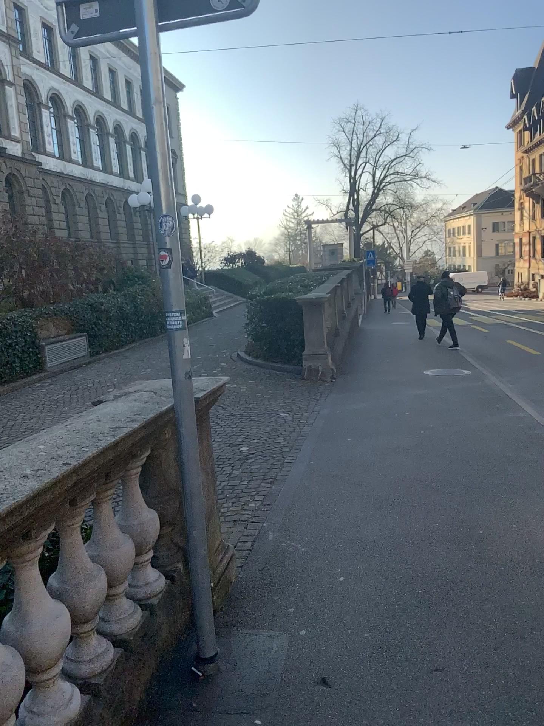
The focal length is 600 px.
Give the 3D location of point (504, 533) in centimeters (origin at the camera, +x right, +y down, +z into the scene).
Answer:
(139, 106, 357)

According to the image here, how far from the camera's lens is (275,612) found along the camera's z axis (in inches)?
110

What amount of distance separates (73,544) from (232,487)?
110 inches

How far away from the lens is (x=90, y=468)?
184 cm

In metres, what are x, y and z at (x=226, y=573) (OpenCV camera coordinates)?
(-0.23, 1.13, 3.11)

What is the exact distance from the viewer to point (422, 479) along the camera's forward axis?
4.51 meters

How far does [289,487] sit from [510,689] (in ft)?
7.85

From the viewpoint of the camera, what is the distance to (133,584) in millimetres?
2523

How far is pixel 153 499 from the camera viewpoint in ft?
9.38

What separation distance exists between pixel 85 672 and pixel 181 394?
104 cm

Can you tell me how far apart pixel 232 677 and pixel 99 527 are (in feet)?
2.61

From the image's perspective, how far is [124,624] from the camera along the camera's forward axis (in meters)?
2.20

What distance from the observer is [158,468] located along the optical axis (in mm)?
2854

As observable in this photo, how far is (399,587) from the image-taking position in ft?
9.77

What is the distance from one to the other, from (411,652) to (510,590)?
756 mm

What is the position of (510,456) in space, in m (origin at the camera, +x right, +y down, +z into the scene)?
(1.97, 0.84, 4.97)

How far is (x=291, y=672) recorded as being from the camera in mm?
2365
